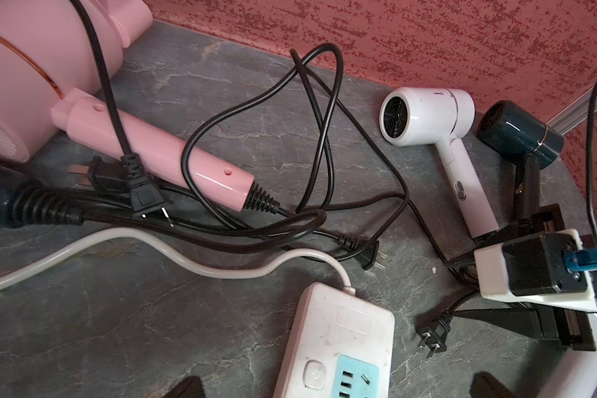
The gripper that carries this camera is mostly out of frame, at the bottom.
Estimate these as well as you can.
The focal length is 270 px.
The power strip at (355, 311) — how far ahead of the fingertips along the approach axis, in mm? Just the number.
106
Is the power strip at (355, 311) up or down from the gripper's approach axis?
down
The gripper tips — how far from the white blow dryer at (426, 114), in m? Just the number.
0.316
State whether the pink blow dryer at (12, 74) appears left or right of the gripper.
left
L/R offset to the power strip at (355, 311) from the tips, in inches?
0.6 to the right
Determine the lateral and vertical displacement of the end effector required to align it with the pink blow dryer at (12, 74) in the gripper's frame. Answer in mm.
193 to the left / 93 up
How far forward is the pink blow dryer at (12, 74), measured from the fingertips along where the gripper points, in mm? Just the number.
123
